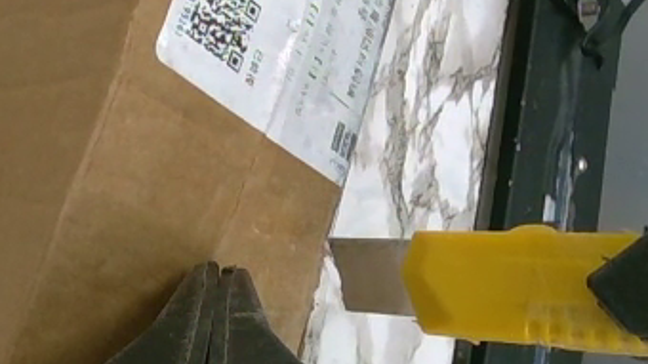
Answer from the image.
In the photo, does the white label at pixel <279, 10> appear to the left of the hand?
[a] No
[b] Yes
a
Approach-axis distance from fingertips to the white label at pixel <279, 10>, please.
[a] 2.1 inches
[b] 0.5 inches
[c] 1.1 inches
a
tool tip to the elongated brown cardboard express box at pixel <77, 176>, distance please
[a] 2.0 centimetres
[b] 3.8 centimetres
b
